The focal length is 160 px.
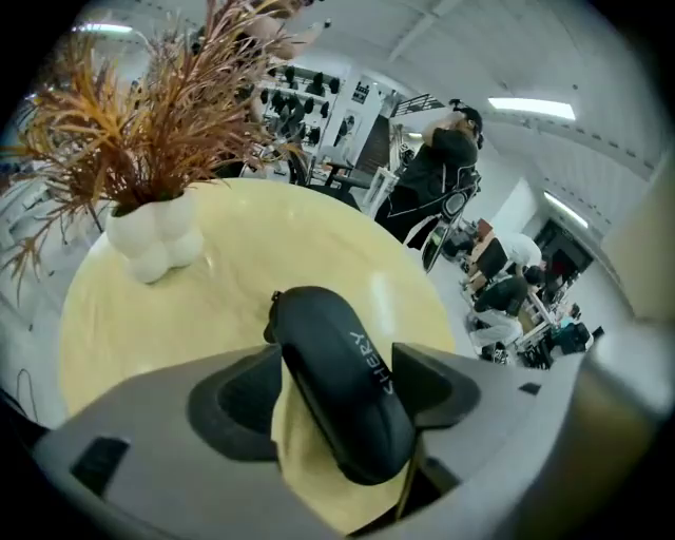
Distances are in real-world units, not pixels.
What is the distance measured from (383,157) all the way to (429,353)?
535.0cm

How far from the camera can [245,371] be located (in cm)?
4.8

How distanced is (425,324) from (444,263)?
104.18 inches

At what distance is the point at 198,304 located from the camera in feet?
0.400

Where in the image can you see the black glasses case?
[329, 343]

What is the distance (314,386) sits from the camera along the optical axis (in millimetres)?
85

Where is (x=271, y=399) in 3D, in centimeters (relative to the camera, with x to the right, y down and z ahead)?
(-3.4, 6.8, 6.5)

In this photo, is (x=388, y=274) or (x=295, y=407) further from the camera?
(x=388, y=274)

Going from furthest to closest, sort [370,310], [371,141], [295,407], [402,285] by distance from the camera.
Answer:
[371,141] → [402,285] → [370,310] → [295,407]

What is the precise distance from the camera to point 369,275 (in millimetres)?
250

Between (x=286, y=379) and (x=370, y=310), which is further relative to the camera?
(x=370, y=310)

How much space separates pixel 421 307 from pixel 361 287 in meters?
0.114

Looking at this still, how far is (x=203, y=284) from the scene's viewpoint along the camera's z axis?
0.448ft

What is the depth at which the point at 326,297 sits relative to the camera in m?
0.120

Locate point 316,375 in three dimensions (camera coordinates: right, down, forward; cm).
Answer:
(-1.3, 6.7, 8.7)

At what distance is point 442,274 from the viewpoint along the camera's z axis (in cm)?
204.9

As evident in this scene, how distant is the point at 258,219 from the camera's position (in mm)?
243

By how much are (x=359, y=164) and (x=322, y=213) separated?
4.945 m
